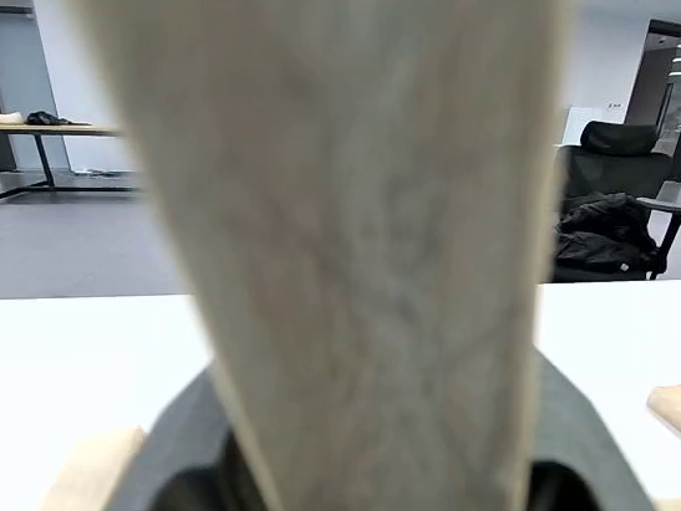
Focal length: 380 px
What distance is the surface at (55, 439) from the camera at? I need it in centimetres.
27.6
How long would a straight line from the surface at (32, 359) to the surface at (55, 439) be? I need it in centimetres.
11.9
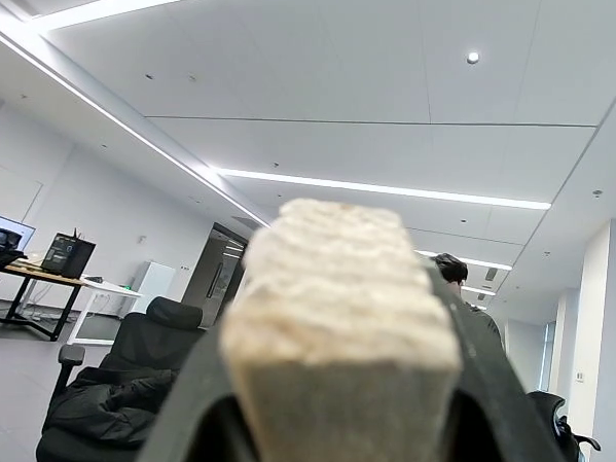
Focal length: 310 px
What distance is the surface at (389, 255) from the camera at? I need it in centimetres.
7.2
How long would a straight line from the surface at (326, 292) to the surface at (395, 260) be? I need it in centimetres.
1.9
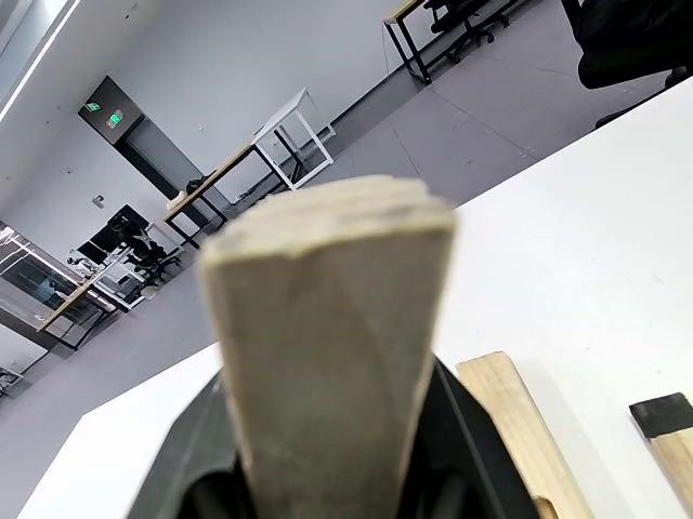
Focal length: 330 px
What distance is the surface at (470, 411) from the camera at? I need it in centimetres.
6.5
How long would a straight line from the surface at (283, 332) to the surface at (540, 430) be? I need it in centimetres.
20.4
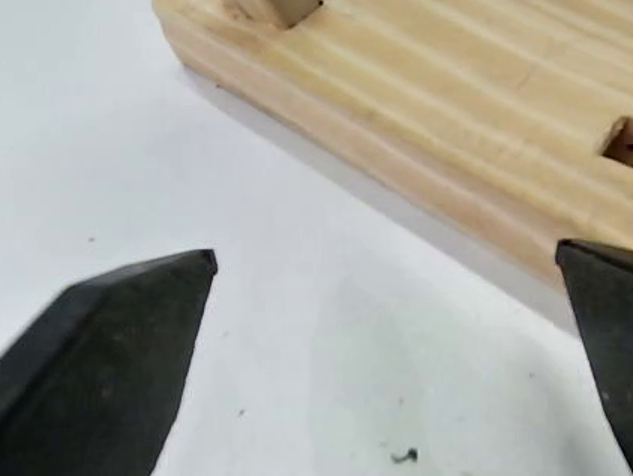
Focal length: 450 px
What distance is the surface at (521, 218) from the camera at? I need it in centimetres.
12.2
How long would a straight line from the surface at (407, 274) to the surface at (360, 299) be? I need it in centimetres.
1.8
